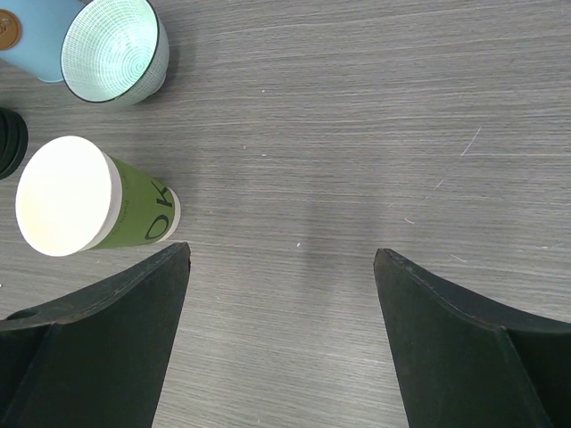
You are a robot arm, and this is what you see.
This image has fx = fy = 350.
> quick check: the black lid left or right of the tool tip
Left!
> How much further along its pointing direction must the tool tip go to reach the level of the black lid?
The black lid: 0.236 m.
